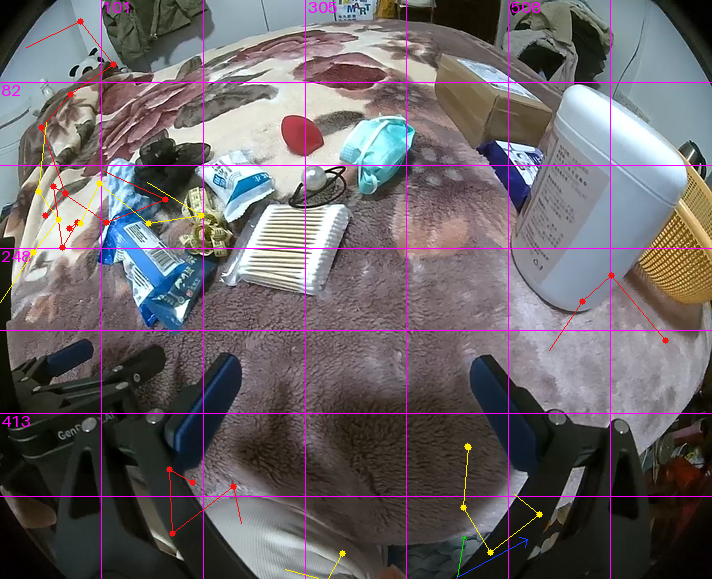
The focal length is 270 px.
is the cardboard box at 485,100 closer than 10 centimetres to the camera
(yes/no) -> No.
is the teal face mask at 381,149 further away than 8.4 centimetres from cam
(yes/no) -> Yes.
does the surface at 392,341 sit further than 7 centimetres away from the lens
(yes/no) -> Yes.
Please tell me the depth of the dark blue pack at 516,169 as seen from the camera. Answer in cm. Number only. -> 21.4
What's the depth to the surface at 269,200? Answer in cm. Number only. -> 23.7
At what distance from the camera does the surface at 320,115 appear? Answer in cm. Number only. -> 29.6
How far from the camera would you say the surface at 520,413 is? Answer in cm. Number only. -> 6.6
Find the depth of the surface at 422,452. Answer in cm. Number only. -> 12.9
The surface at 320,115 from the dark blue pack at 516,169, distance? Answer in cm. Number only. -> 23.8
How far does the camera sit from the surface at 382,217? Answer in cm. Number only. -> 21.6
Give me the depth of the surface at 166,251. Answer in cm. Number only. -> 19.4
